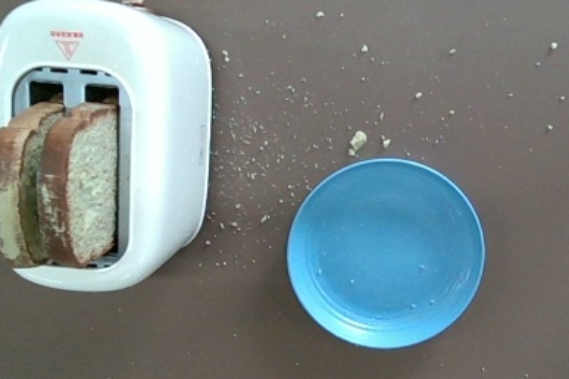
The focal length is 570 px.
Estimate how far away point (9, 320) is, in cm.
61.2
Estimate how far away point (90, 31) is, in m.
0.401
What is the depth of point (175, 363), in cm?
61.9
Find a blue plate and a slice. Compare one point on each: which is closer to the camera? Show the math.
Blue plate: pixel (387, 250), depth ≈ 58.8 cm
Slice: pixel (80, 154), depth ≈ 36.4 cm
Compare the depths: 36.4 < 58.8
Answer: slice
